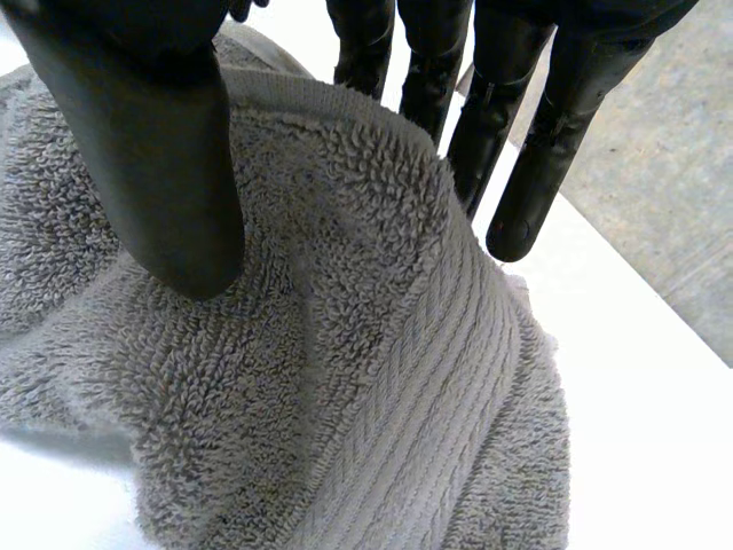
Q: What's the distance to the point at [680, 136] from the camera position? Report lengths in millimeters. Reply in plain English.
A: Relative to the camera, the point at [680, 136] sits at a depth of 618 mm.
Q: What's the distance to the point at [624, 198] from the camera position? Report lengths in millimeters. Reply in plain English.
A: Relative to the camera, the point at [624, 198] sits at a depth of 674 mm.
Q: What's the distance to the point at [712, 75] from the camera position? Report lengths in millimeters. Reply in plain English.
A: Relative to the camera, the point at [712, 75] sits at a depth of 594 mm.
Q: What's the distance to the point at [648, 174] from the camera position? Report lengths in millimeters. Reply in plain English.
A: Relative to the camera, the point at [648, 174] sits at a depth of 648 mm.
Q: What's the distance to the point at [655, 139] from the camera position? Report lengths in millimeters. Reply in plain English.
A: Relative to the camera, the point at [655, 139] sits at a depth of 644 mm.
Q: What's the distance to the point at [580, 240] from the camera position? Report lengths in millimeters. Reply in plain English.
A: Relative to the camera, the point at [580, 240] sits at a depth of 639 mm.
